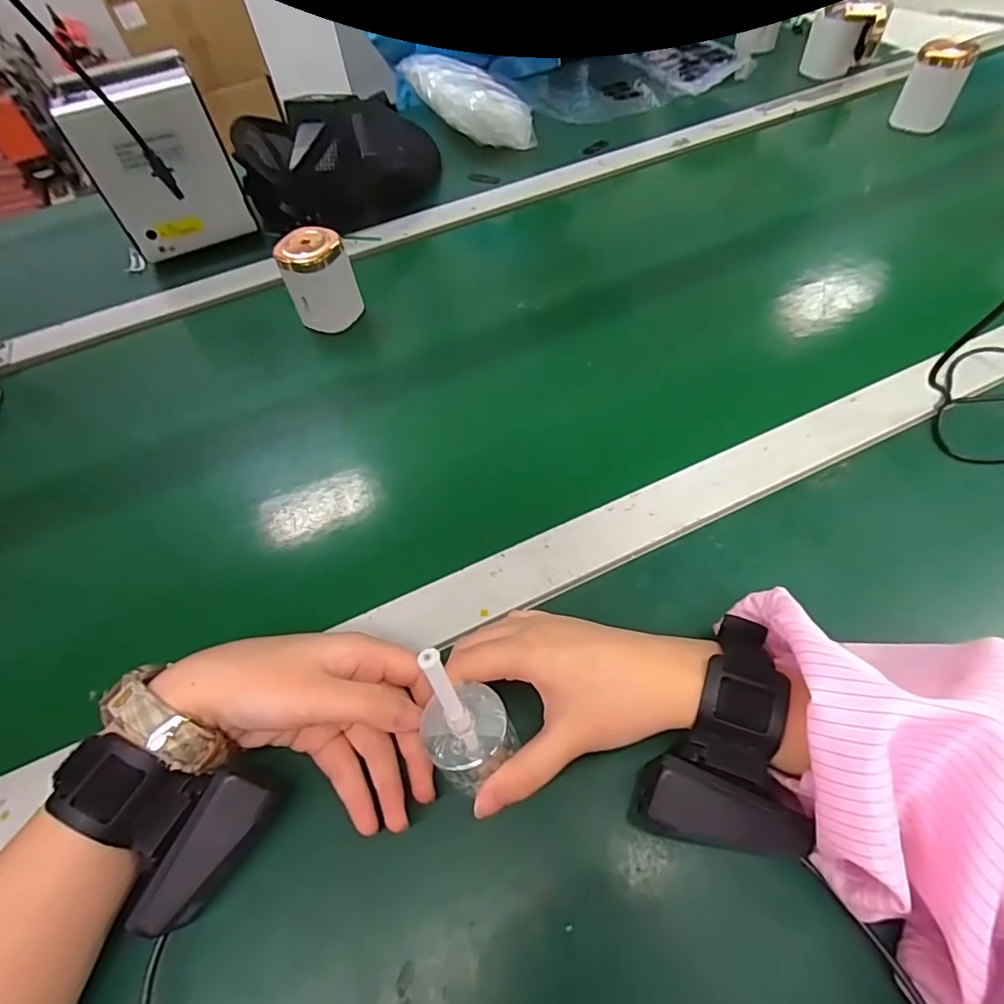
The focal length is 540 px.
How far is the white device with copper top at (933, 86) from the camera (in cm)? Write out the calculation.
Endpoints: (954, 39), (912, 134)
Actual span: about 12.1 cm
Span in the image = sqrt((954 - 912)^2 + (134 - 39)^2) = 104 px
Distance = focal length * actual span / span in the image = 540 * 12.1 / 104 = 62.8 cm
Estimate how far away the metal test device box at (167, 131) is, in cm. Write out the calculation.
Endpoints: (107, 64), (194, 251)
Actual span: about 22.1 cm
Span in the image = sqrt((194 - 107)^2 + (251 - 64)^2) = 206 px
Distance = focal length * actual span / span in the image = 540 * 22.1 / 206 = 57.9 cm
